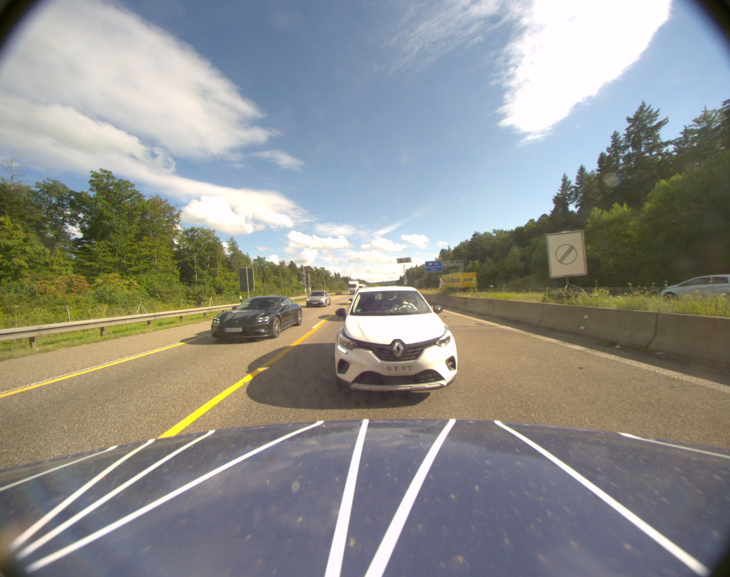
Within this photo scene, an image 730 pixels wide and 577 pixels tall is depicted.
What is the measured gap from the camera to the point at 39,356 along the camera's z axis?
734 centimetres

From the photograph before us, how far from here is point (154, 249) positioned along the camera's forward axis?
5388cm

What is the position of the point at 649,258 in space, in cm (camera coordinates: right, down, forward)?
(2723, -316, 2470)

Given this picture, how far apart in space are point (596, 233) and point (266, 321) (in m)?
38.2

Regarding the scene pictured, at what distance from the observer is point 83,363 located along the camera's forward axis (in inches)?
257

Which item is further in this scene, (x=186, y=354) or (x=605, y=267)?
(x=605, y=267)

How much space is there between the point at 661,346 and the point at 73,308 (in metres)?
25.3

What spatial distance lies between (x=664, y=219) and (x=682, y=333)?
27.2 metres

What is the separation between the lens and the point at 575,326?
761cm

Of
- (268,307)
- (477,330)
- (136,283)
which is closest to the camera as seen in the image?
(477,330)

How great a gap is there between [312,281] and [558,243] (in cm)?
4682

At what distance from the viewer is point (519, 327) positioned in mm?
9714

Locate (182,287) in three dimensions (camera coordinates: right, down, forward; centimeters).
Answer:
(-1908, -41, 2657)

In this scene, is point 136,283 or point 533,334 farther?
point 136,283

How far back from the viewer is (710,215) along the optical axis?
18993 mm

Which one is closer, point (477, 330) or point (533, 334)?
point (533, 334)

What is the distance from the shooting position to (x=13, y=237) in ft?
78.1

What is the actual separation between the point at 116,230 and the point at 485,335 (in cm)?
7099

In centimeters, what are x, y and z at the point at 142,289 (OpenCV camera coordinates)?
(-2009, -20, 2301)

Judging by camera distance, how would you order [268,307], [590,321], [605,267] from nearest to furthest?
[590,321], [268,307], [605,267]

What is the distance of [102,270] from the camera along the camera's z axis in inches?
1960

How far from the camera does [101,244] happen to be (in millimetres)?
48969

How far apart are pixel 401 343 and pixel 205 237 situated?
92774 mm
